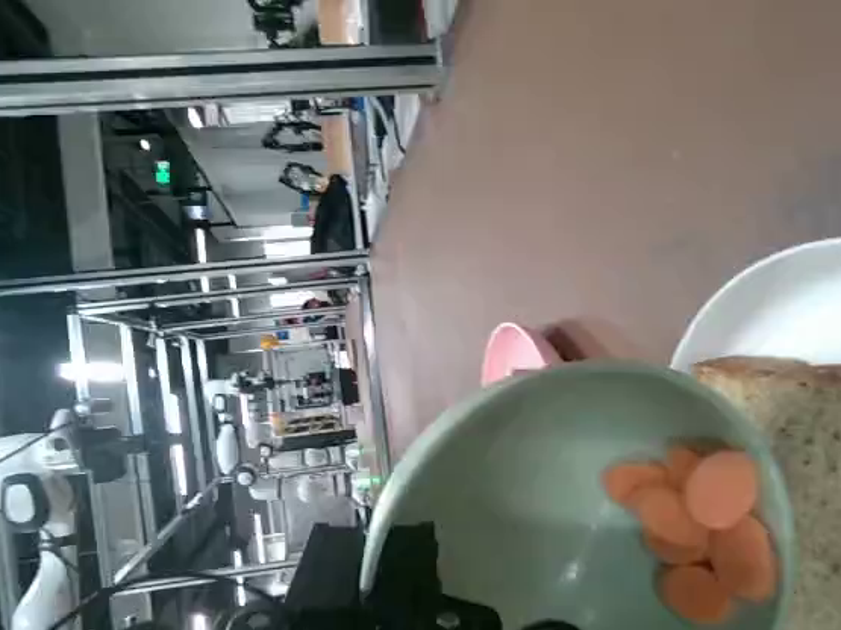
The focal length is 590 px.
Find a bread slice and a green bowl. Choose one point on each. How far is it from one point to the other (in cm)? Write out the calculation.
Bread slice: pixel (825, 415), depth ≈ 16.3 cm
Green bowl: pixel (505, 470), depth ≈ 17.2 cm
Offset in the image plane ≈ 9.0 cm
Depth offset = 17.2 − 16.3 = 0.9 cm
Straight-line distance = √(offset in the image plane² + depth offset²) = √(9.0² + 0.9²) = 9.0 cm
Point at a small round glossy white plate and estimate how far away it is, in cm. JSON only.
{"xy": [811, 303], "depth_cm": 18.2}
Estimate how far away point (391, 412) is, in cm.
166.3
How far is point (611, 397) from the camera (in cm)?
15.9
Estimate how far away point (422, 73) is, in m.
0.647
